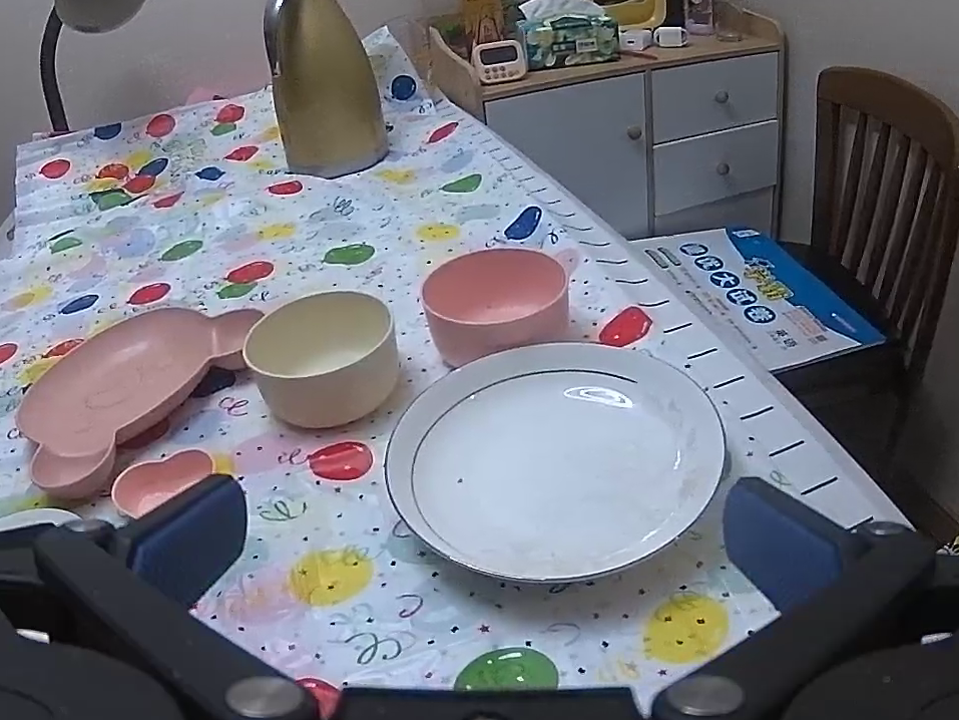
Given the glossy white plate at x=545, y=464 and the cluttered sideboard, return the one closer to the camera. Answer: the glossy white plate
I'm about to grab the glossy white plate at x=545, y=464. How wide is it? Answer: 7.8 in
